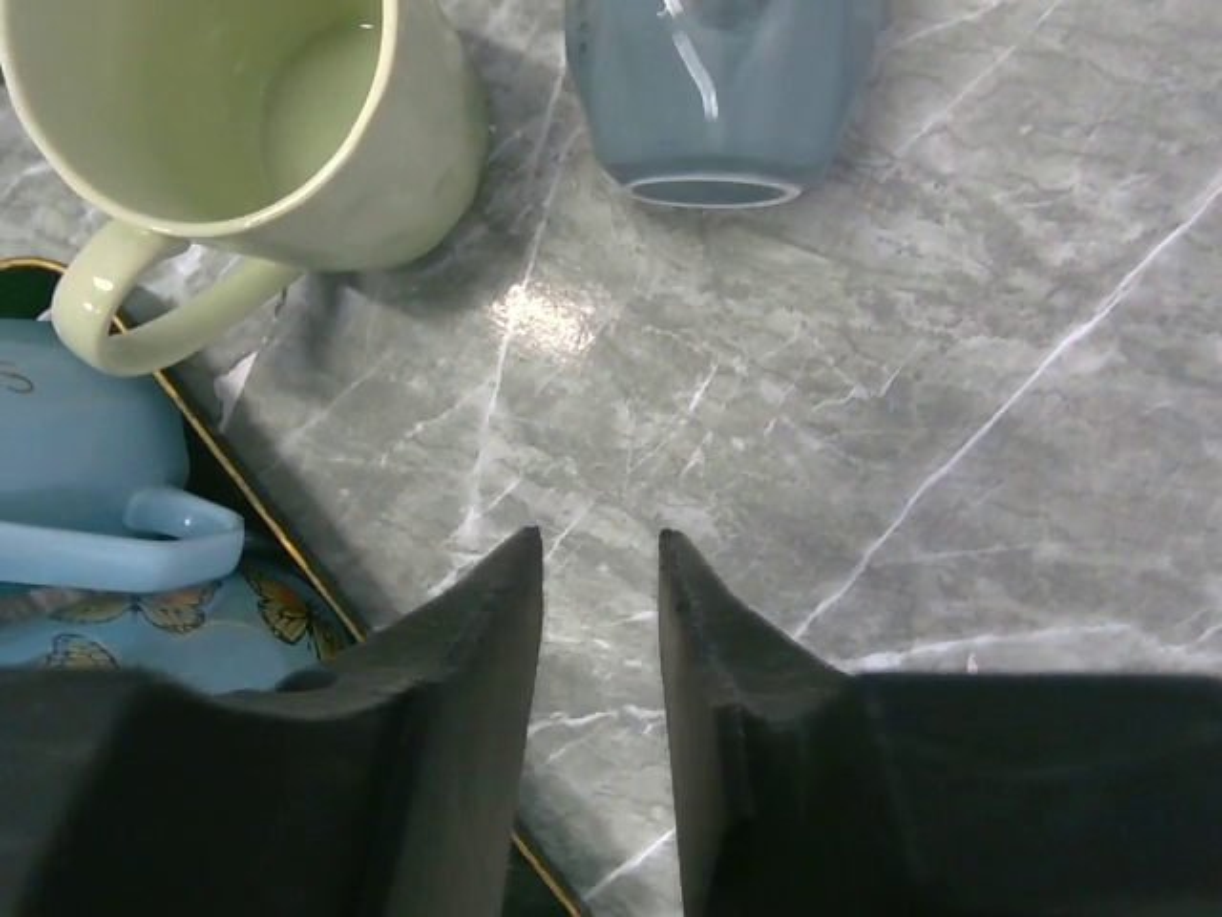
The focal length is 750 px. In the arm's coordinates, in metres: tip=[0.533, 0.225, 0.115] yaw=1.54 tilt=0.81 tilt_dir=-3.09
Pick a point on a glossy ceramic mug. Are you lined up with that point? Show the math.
Glossy ceramic mug: at (96, 469)
Going straight down, the gripper lands at: (637, 492)
Error right in the image ≈ -0.150 m
Error up in the image ≈ 0.010 m
Image right, in the arm's axes = (cos(yaw), sin(yaw)) = (cos(1.54), sin(1.54)) = (0.031, 1.000)
Image up, in the arm's axes = (-sin(yaw), cos(yaw)) = (-1.000, 0.031)
Move = error right * image right + error up * image up = -0.150 * (0.031, 1.000) + 0.010 * (-1.000, 0.031) = (-0.015, -0.150) m
Goal = tip + move = (0.533, 0.225) + (-0.015, -0.150) = (0.518, 0.075) m
Length of the move = sqrt((-0.015)^2 + (-0.150)^2) = 0.151 m
Lined up (within 0.02 m)? 0.151 >= 0.02, so no
